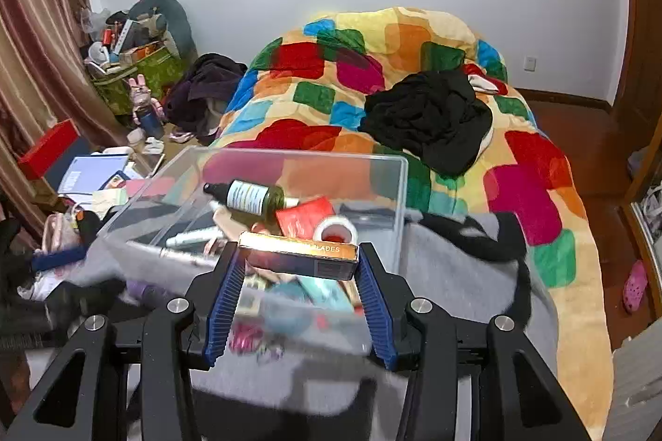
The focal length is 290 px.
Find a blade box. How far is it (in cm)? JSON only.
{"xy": [299, 255], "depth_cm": 11.0}
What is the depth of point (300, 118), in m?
0.638
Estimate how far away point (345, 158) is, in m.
0.266
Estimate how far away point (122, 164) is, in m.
0.813
